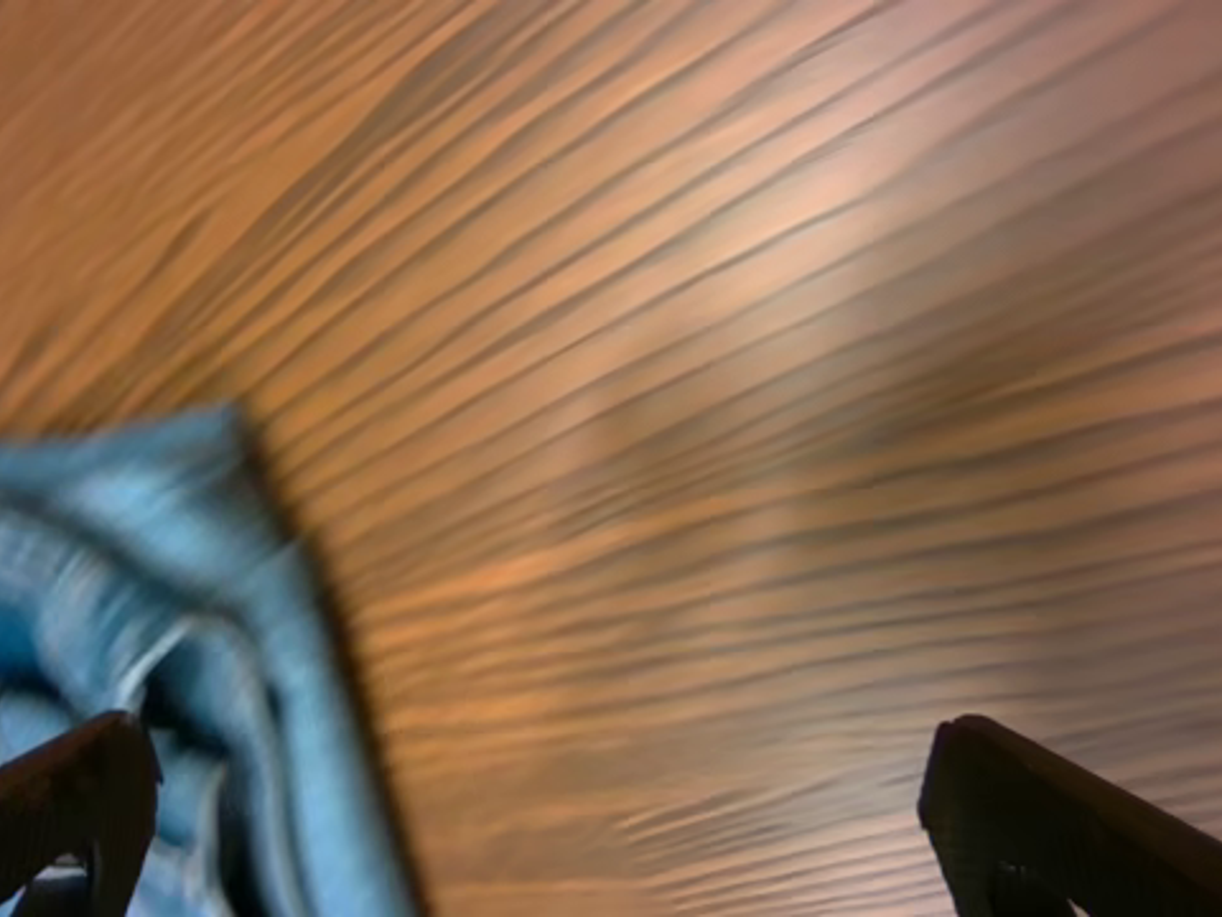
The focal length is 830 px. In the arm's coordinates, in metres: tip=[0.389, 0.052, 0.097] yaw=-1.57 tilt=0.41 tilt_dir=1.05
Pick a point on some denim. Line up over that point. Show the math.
Denim: pixel (80, 531)
Spot straight below the gripper: (705, 511)
Gap right in the image ≈ -0.169 m
Gap up in the image ≈ -0.018 m
Image right, in the arm's axes = (cos(yaw), sin(yaw)) = (cos(-1.57), sin(-1.57)) = (0.001, -1.000)
Image up, in the arm's axes = (-sin(yaw), cos(yaw)) = (1.000, 0.001)
Move = gap right × image right + gap up × image up = -0.169 × (0.001, -1.000) + (-0.018) × (1.000, 0.001) = (-0.018, 0.169) m
Target = tip + move = (0.389, 0.052) + (-0.018, 0.169) = (0.371, 0.221) m
Distance to move = √((-0.018)² + 0.169²) = 0.170 m
Lined up to begin with (within 0.02 m)? 0.170 ≥ 0.02, so no
